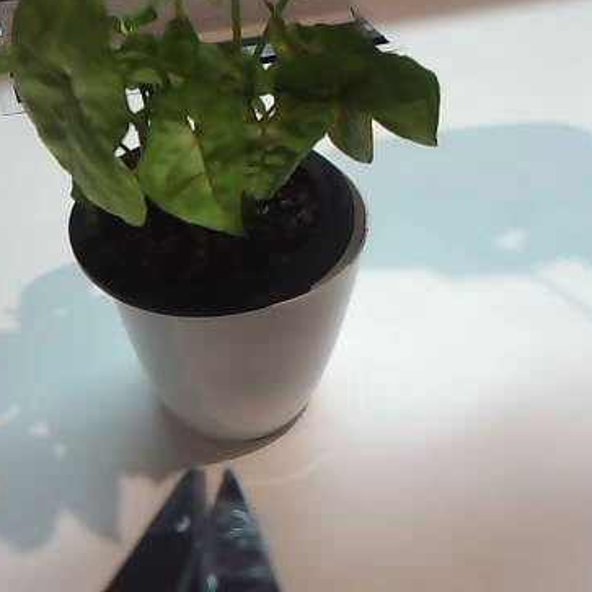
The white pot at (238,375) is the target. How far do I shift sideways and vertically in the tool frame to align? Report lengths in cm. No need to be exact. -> 1 cm left, 16 cm down
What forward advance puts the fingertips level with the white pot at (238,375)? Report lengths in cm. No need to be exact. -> 19 cm
